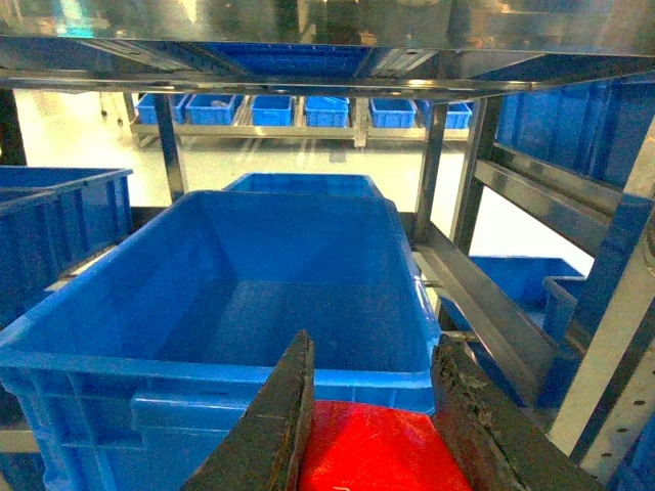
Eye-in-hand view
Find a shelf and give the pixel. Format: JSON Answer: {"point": [481, 297]}
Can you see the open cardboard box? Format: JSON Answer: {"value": false}
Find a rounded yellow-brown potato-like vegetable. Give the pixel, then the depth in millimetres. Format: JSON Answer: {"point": null, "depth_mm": null}
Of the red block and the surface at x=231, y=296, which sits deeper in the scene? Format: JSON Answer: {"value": "surface at x=231, y=296"}
